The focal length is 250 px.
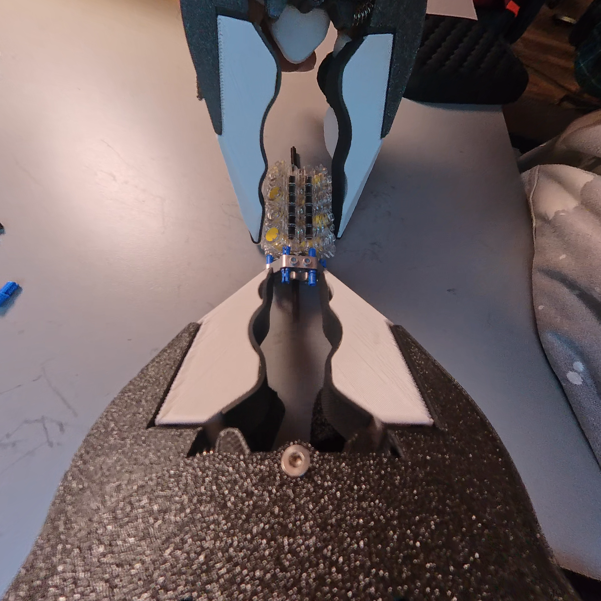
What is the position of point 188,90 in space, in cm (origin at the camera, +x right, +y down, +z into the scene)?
(-9.8, -18.3, 22.0)

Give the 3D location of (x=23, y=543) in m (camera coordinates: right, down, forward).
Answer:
(-0.121, 0.106, 0.110)

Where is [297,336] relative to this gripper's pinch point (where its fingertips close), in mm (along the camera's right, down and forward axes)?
(-2, 37, 8)

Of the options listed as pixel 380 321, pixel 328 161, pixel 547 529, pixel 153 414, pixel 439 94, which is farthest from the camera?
pixel 439 94

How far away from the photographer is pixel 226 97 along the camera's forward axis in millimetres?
115

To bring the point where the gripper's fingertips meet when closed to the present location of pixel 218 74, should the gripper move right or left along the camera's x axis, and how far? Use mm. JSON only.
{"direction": "left", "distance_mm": 36}

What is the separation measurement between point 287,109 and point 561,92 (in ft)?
8.013

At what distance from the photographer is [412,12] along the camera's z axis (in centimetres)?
10.9

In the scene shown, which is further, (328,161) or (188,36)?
(328,161)

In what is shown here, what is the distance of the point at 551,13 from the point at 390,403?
3.420 metres

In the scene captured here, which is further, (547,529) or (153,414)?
(547,529)

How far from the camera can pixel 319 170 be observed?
176 millimetres

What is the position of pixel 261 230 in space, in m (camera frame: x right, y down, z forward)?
(-0.025, -0.046, 0.165)

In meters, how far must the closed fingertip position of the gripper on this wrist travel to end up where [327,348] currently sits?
0.049

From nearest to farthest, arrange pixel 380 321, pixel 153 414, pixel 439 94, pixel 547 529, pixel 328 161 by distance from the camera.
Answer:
pixel 153 414, pixel 380 321, pixel 547 529, pixel 328 161, pixel 439 94

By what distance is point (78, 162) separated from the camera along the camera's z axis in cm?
17.9

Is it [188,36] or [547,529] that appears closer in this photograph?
[188,36]

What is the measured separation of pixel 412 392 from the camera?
7.1cm

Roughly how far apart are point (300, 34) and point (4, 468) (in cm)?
25.0

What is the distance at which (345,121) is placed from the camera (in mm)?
135

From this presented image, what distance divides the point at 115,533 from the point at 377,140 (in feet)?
0.580

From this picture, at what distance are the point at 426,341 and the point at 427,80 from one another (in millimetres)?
266

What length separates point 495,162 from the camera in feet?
0.819

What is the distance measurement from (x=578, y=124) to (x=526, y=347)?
0.211 metres

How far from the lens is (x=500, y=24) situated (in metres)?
0.779

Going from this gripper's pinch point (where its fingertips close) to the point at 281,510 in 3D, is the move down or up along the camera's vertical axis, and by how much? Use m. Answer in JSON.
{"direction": "down", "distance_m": 0.052}

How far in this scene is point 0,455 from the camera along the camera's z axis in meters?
0.119
